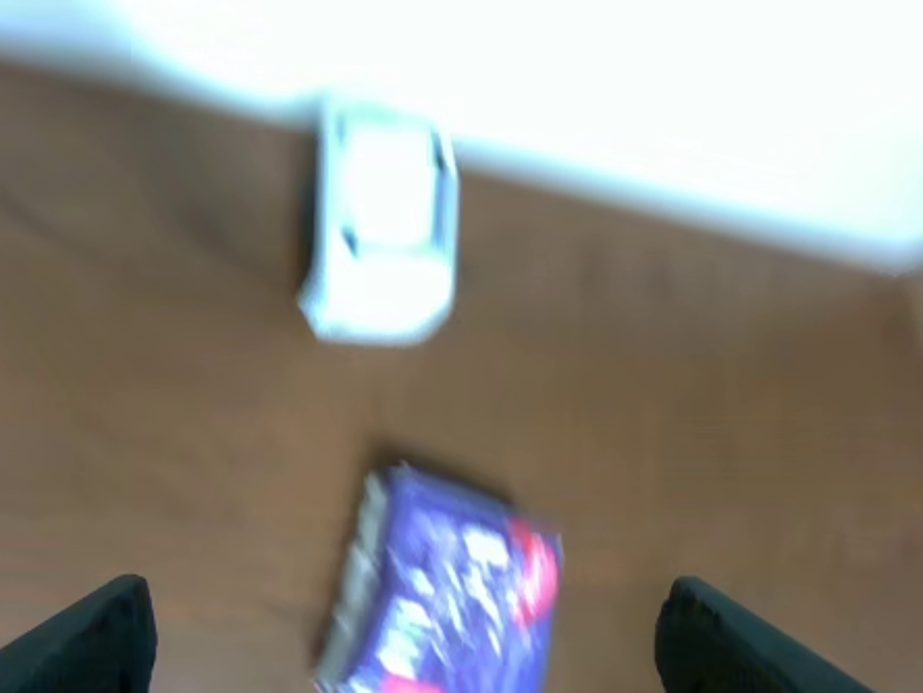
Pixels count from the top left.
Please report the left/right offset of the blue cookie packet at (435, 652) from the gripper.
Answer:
Roughly 0.7 in to the right for the blue cookie packet at (435, 652).
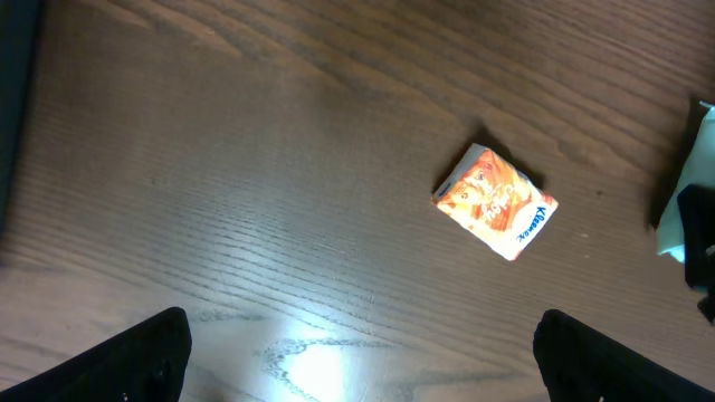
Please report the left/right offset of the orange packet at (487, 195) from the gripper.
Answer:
Roughly 3.4 in to the right for the orange packet at (487, 195).
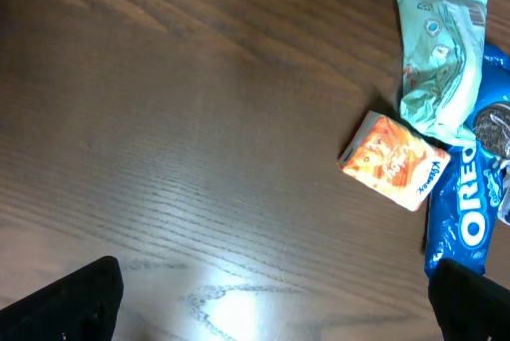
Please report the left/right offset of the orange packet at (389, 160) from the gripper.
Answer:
Roughly 3.5 in to the right for the orange packet at (389, 160).
